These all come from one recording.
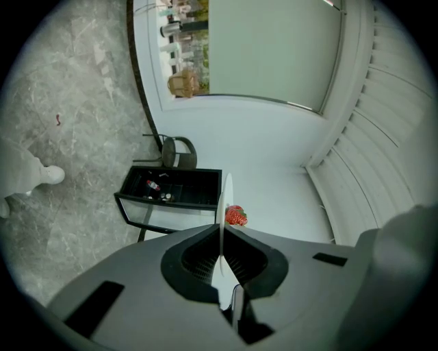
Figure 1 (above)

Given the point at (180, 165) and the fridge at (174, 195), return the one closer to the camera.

The fridge at (174, 195)

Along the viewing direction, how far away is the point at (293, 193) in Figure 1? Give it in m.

1.51 meters

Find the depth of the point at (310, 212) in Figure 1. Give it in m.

1.31 meters

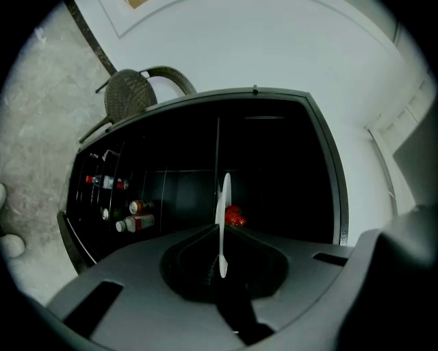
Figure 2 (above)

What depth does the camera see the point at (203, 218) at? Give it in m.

0.40 meters

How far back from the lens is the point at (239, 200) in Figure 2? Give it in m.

0.40 meters

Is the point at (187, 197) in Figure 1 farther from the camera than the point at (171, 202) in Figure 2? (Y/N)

Y

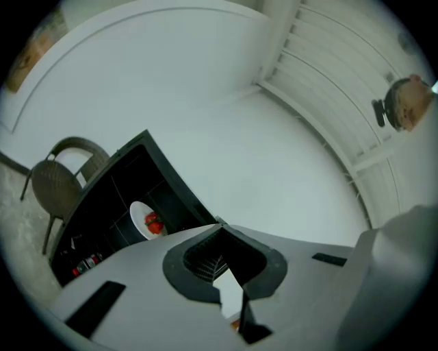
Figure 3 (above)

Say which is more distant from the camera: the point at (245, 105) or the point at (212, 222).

The point at (245, 105)

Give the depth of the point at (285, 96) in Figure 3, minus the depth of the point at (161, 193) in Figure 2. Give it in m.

0.69 meters

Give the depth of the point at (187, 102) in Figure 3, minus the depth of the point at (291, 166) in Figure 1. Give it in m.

-0.87 meters

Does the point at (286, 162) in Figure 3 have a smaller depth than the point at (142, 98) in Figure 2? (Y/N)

N

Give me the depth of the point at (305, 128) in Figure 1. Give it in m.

1.16 meters

